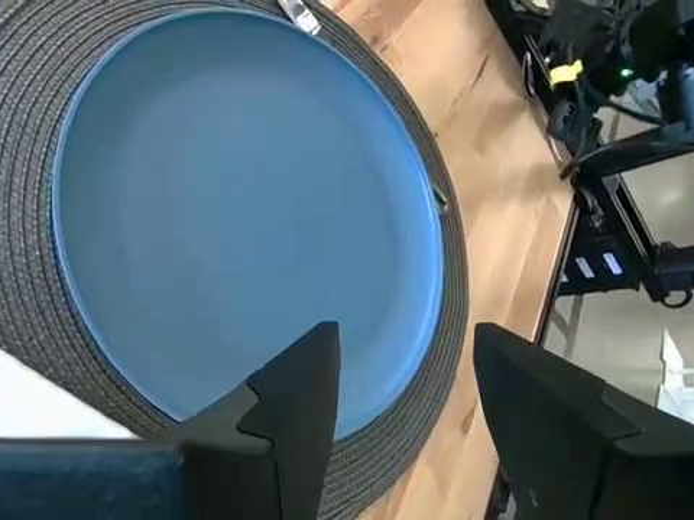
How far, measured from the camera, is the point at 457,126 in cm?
45.2

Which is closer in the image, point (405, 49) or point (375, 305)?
point (375, 305)

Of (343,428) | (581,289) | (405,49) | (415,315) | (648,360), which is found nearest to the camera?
(343,428)

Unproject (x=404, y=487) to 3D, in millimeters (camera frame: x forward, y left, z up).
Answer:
(327, -40, -161)

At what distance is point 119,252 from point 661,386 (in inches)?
127.67

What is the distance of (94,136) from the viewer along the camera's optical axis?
0.226 metres

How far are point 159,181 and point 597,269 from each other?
2.260 feet

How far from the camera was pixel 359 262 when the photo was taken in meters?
0.334

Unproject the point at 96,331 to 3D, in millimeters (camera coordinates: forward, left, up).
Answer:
(212, 112, -32)

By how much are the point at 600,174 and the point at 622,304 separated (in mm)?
2270

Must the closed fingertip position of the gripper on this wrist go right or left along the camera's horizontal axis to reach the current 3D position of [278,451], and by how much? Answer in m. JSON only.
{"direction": "left", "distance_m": 0.022}

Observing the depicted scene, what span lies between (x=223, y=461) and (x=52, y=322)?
20.8 cm

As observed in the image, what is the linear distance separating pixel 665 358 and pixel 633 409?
11.154 feet

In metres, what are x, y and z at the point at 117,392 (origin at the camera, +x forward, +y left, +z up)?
(0.221, 0.107, -0.062)

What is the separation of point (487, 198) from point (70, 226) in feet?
1.209

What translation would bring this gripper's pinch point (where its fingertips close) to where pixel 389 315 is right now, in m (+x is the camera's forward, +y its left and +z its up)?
(0.233, -0.018, -0.020)

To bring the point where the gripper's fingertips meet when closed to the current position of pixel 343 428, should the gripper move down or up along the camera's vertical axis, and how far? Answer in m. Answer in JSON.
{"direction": "down", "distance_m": 0.084}

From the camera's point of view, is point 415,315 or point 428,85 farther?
point 428,85

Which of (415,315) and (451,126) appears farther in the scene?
(451,126)

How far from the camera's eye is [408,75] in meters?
0.414

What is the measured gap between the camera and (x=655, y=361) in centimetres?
271.2

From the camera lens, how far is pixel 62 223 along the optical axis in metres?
0.214

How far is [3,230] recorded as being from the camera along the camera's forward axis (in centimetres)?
20.4

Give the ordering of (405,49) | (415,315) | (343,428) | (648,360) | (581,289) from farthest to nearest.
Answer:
(648,360)
(581,289)
(405,49)
(415,315)
(343,428)

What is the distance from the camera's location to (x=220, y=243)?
0.875 feet

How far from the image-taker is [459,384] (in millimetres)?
383

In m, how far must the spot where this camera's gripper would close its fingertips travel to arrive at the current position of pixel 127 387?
0.170
